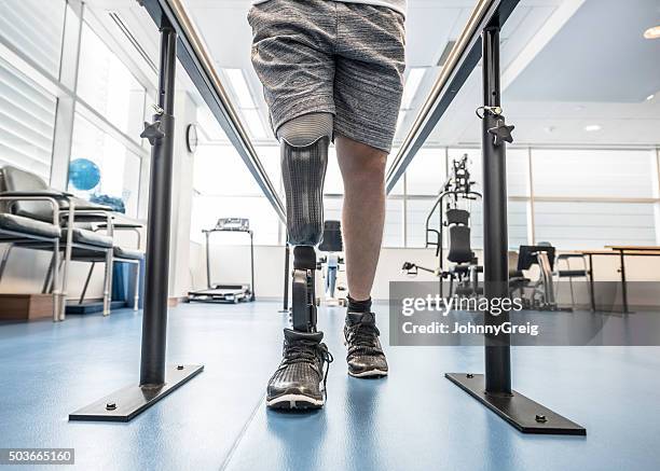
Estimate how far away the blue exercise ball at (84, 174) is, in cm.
362.5
